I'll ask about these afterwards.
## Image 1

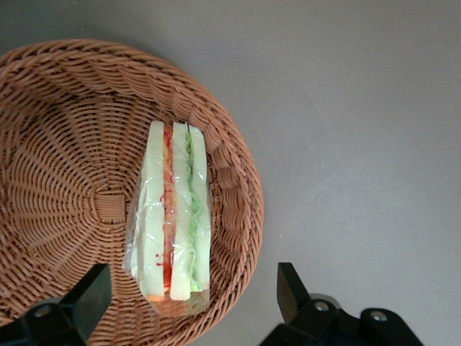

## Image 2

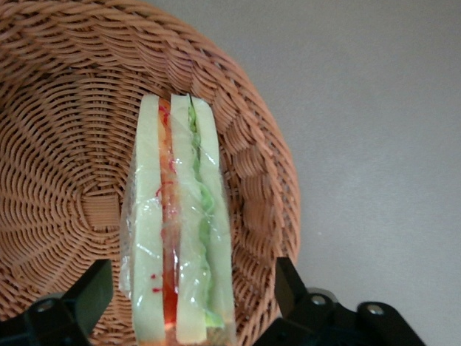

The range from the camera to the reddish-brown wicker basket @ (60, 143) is 22.0 cm.
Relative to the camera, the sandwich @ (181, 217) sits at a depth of 14.2 cm.
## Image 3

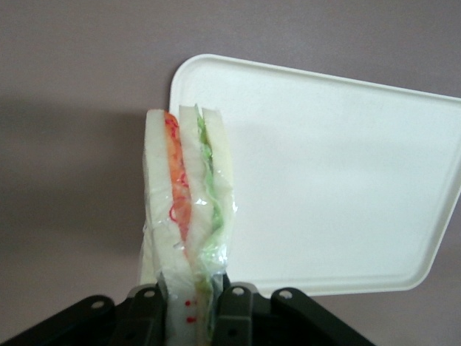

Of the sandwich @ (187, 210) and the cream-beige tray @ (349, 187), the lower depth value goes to the sandwich.
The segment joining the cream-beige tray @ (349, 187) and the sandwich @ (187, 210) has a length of 26.6 cm.
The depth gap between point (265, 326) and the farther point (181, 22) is 14.7 cm.
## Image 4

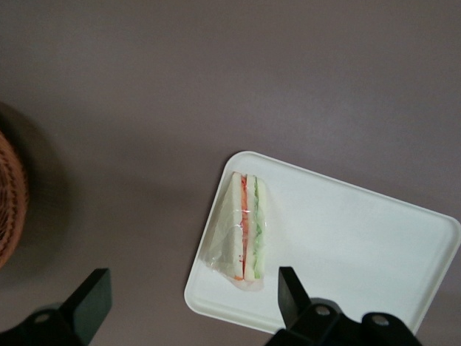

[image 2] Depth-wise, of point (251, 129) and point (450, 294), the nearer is point (251, 129).
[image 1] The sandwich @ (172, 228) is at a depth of 19.7 cm.
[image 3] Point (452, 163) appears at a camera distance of 36.2 cm.
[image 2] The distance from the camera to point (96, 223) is 23.1 cm.
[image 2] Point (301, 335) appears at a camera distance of 8.3 cm.
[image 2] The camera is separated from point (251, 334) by 19.6 cm.
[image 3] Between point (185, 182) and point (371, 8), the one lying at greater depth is point (371, 8).
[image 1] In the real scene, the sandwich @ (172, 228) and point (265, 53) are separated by 18.3 cm, point to point.
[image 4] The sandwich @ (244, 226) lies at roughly 39.9 cm from the camera.
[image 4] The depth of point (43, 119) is 40.1 cm.
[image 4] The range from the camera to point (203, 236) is 43.3 cm.
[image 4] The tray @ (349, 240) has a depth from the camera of 43.6 cm.
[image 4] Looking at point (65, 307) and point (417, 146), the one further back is point (417, 146).
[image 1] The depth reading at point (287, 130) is 28.4 cm.
